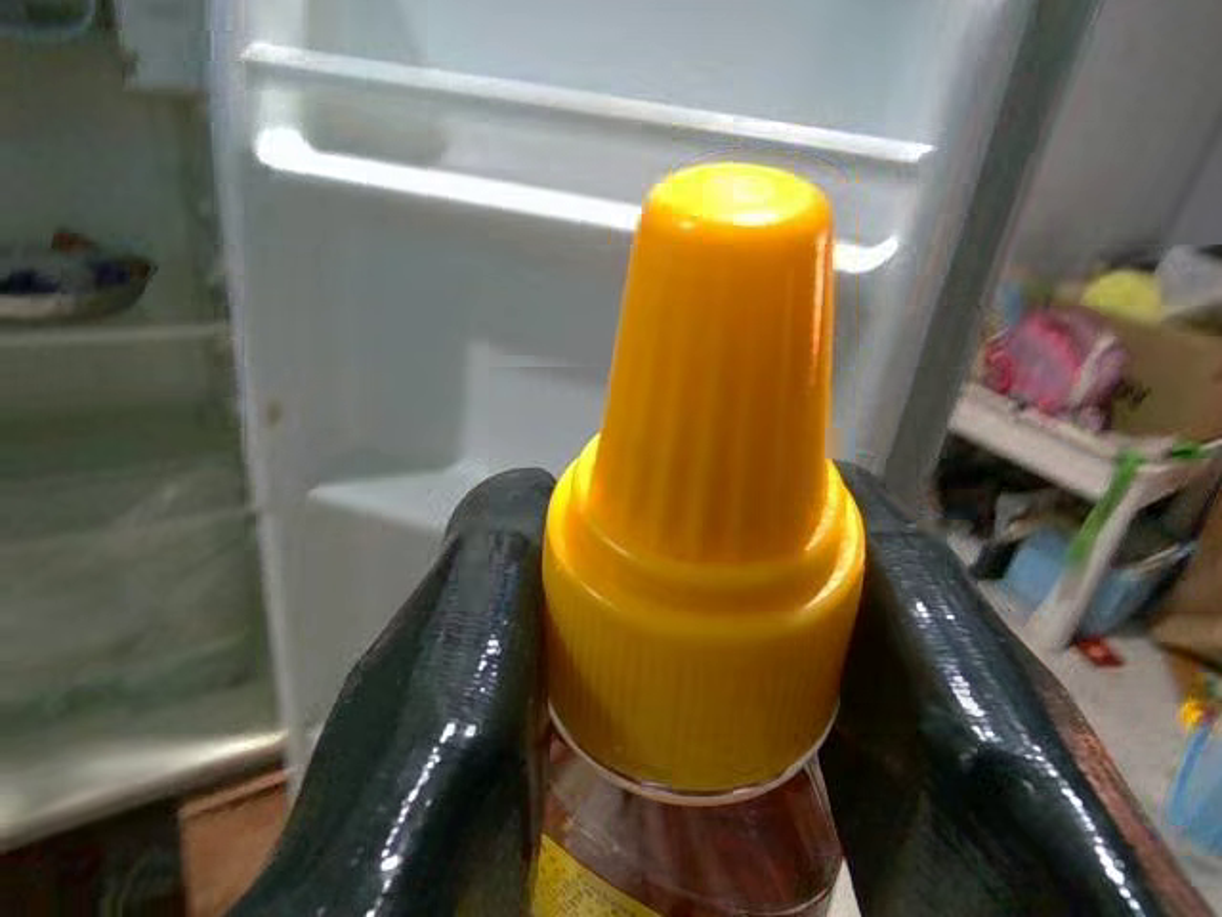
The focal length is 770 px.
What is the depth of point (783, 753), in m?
0.070
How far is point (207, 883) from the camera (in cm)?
68.1
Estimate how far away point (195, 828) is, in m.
0.722
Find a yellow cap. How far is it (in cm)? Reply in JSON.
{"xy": [707, 549], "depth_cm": 6.1}
